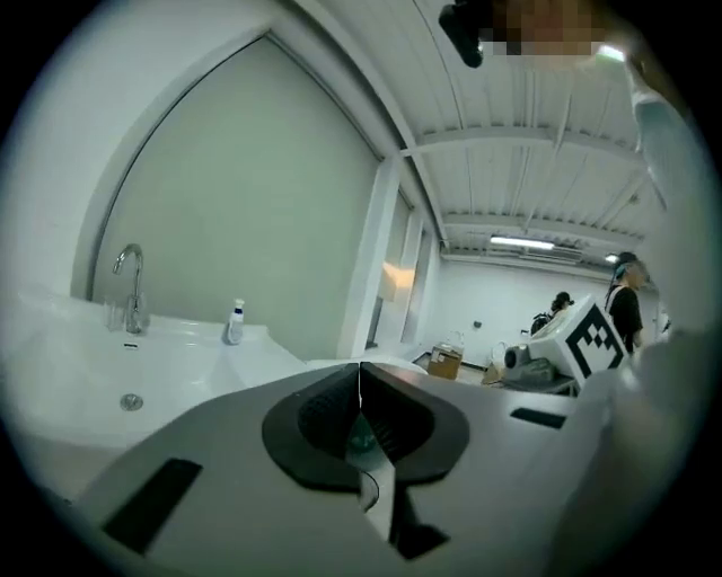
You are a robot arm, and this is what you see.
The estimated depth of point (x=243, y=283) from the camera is 712 mm.
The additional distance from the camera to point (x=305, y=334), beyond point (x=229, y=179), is 501 mm.
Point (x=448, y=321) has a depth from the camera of 3474 mm.
